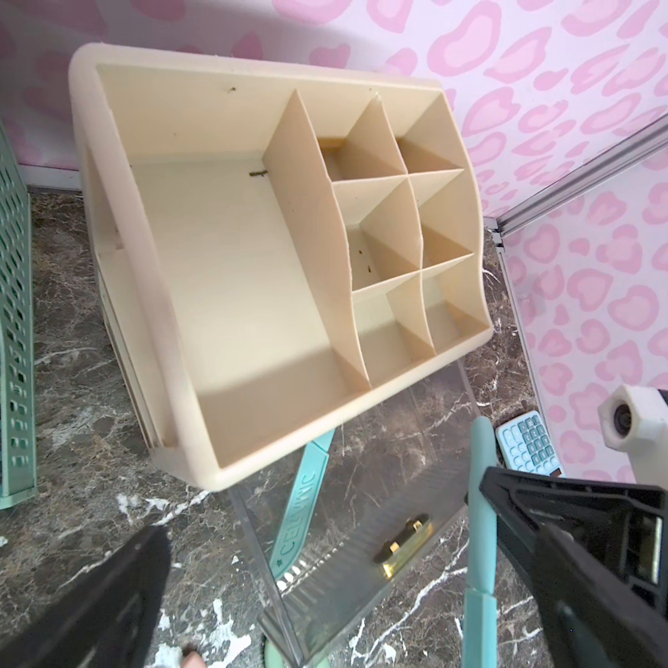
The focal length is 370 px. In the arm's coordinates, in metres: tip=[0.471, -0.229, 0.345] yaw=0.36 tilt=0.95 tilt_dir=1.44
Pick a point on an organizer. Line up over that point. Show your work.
Organizer: at (281, 200)
Spot straight below the gripper: (161, 492)
Offset right in the picture: about 0.010 m
Offset up in the picture: about 0.157 m
Picture right, in the arm's axes = (cos(yaw), sin(yaw)) = (cos(0.36), sin(0.36)) = (0.936, 0.352)
Picture up, in the arm's axes = (-sin(yaw), cos(yaw)) = (-0.352, 0.936)
Move = offset right * picture right + offset up * picture up = 0.010 * (0.936, 0.352) + 0.157 * (-0.352, 0.936) = (-0.046, 0.150) m
New position = tip + move = (0.471, -0.229) + (-0.046, 0.150) = (0.425, -0.079) m
Length of the move = sqrt((-0.046)^2 + 0.150^2) = 0.157 m
Lined up before the move (within 0.02 m)? 0.157 >= 0.02, so no
